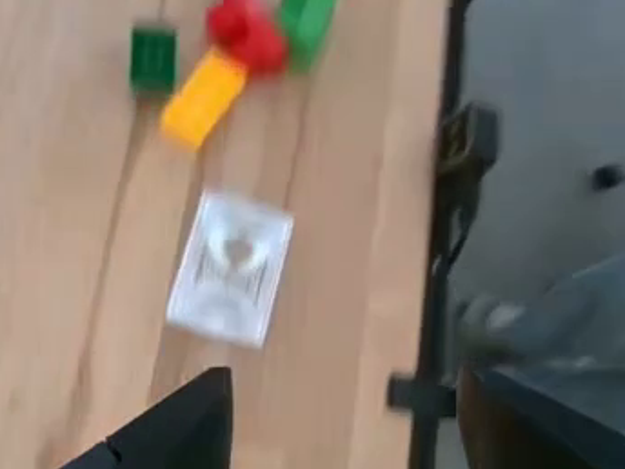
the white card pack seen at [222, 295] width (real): 6.4 centimetres
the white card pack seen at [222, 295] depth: 38.1 centimetres
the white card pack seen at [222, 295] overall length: 9.4 centimetres
